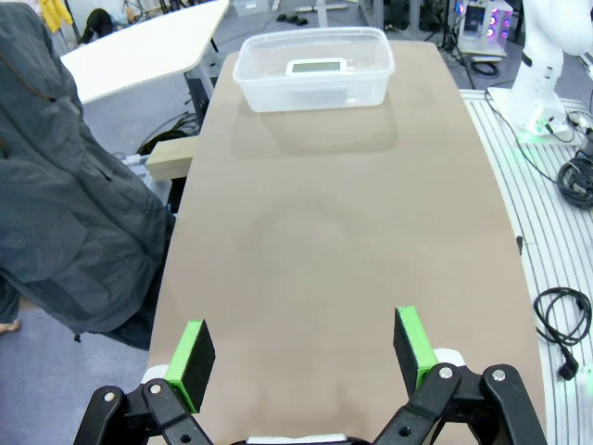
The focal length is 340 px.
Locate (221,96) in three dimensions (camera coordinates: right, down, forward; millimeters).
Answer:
(-190, -323, 772)

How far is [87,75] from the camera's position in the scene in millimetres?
1039

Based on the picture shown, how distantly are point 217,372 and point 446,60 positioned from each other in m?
2.61

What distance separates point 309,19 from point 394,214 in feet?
10.19

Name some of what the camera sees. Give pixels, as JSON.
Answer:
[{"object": "clock", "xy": [315, 68]}]

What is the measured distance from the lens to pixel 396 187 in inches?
22.45

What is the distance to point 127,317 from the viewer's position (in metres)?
0.62

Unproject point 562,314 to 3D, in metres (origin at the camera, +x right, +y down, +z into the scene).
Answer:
(0.542, 0.178, 0.523)

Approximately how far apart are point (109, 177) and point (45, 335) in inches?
66.33

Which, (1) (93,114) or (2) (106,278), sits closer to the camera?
(2) (106,278)

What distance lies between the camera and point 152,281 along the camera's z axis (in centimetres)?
69.1

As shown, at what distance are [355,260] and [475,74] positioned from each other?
2311mm

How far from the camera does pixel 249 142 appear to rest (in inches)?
26.46

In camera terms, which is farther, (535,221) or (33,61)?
(535,221)

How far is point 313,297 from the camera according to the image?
1.605 ft

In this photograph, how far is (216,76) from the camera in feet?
5.22

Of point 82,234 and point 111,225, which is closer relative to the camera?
point 82,234

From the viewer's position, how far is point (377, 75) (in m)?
0.59
